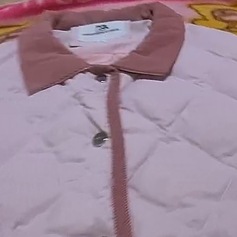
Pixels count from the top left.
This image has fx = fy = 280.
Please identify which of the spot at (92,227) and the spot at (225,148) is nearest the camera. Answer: spot at (92,227)
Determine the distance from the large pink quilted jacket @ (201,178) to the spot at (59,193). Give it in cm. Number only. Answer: 11.4
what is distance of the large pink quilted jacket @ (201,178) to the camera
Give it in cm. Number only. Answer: 20.7
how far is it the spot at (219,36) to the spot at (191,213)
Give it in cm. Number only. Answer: 27.7
